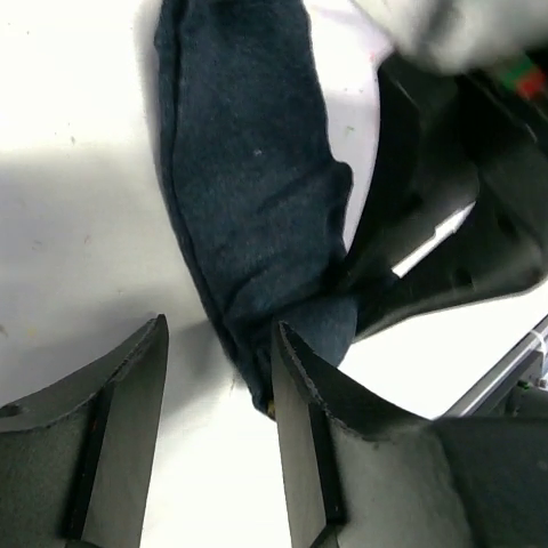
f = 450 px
fingers to the navy sock at <256, 187> forward along the tool axis: 0.05 m
the navy sock at <256, 187> left-right relation to gripper: right
